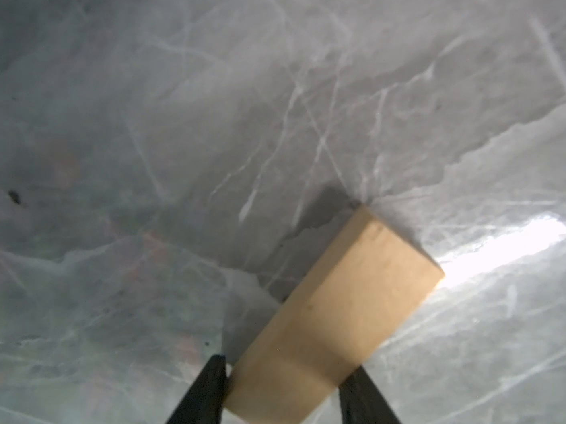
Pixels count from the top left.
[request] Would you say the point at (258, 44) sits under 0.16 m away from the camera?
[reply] yes
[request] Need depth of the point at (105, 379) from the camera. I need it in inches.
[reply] Roughly 4.3 in from the viewpoint.
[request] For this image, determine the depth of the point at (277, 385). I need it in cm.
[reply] Roughly 8.3 cm.
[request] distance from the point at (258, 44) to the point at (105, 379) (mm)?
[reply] About 128 mm apart.
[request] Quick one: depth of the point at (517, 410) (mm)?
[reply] Looks like 92 mm.
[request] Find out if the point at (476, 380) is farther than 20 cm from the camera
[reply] no
